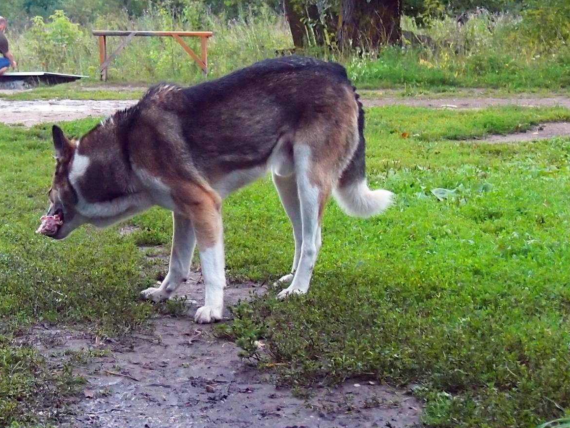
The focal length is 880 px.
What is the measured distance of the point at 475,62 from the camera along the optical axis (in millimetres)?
18200

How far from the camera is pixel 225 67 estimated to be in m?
19.6

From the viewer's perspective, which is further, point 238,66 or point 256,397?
point 238,66

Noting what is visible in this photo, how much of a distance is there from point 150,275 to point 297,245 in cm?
105

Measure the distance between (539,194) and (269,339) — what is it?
369cm

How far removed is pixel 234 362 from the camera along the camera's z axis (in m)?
4.54

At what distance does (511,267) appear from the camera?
18.6 ft

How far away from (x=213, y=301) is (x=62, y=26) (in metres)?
19.8

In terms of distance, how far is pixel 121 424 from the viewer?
12.3ft

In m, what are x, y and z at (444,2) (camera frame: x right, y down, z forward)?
(3.91, -5.20, 21.92)

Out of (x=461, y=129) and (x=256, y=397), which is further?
(x=461, y=129)

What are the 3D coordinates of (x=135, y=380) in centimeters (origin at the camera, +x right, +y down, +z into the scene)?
(-73, 81, 427)

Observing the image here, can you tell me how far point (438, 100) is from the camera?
1513cm

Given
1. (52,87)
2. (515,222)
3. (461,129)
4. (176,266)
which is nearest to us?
(176,266)

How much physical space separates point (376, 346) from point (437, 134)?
7219mm

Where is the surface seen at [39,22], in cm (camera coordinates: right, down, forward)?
(-693, -540, 2428)

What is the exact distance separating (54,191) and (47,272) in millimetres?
559

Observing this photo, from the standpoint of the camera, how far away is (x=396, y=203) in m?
7.62

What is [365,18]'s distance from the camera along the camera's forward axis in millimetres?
20754

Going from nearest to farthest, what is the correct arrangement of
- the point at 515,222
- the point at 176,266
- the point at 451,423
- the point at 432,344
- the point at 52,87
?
1. the point at 451,423
2. the point at 432,344
3. the point at 176,266
4. the point at 515,222
5. the point at 52,87

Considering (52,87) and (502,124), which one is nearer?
(502,124)

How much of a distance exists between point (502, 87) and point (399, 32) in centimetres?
465

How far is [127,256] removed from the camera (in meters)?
6.52
